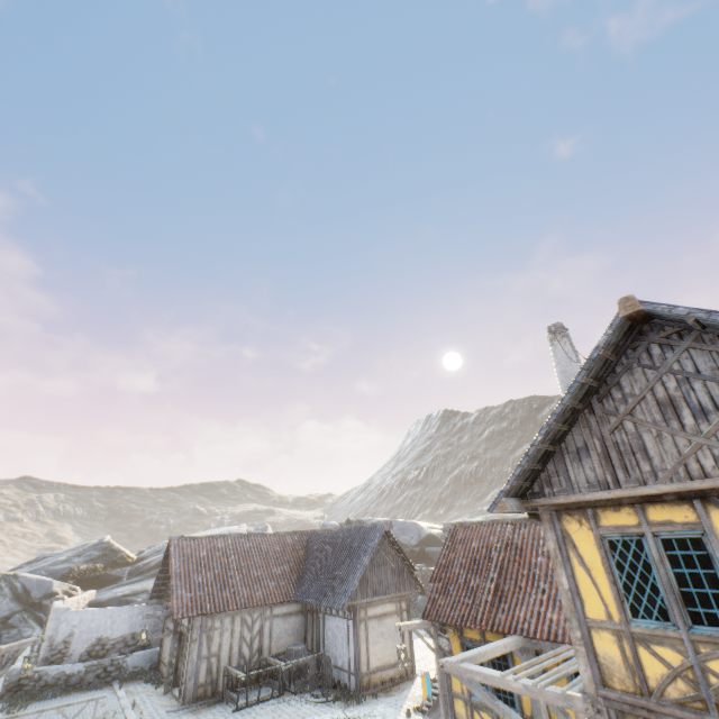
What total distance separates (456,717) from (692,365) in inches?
480

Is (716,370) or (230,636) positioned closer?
(716,370)

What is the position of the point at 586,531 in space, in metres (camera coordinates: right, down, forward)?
(4.19, 3.18, 6.62)

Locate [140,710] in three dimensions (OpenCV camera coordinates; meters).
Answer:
(-8.40, 13.50, 13.83)

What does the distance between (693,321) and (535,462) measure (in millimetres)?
3461

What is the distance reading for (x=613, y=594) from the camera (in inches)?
239

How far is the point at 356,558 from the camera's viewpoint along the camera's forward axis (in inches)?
648

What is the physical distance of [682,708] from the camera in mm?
5156

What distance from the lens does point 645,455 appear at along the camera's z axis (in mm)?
5980

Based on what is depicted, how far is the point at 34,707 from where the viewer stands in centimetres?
1471

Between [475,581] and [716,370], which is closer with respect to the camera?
[716,370]

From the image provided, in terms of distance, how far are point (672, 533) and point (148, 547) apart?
151 feet

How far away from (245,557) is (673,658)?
707 inches

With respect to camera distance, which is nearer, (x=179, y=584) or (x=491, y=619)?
(x=491, y=619)

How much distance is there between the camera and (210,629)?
49.8 ft

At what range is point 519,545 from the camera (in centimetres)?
1196

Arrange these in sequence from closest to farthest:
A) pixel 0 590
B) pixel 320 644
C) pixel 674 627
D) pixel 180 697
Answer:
pixel 674 627 < pixel 180 697 < pixel 320 644 < pixel 0 590

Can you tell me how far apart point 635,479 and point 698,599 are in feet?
5.71

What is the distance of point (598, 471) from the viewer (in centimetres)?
644

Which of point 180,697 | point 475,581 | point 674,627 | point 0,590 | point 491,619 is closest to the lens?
point 674,627

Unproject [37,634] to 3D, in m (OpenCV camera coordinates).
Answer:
(-19.57, 16.70, 21.86)

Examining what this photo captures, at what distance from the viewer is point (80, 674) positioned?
16641mm

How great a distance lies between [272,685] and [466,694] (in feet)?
26.1
